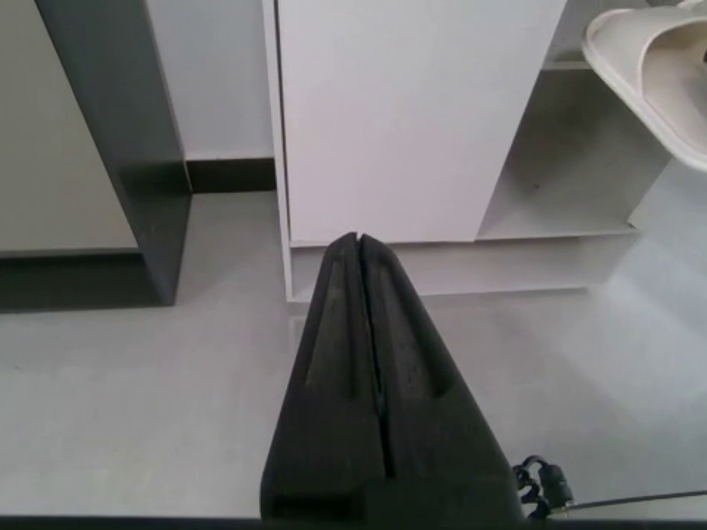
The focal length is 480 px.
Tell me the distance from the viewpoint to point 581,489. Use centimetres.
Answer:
64.9 centimeters
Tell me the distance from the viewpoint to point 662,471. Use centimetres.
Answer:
68.6 centimeters
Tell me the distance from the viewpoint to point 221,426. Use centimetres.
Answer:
67.6 centimeters
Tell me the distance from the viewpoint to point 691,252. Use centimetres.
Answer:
65.4 centimeters
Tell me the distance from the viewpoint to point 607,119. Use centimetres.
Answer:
78.8 centimeters
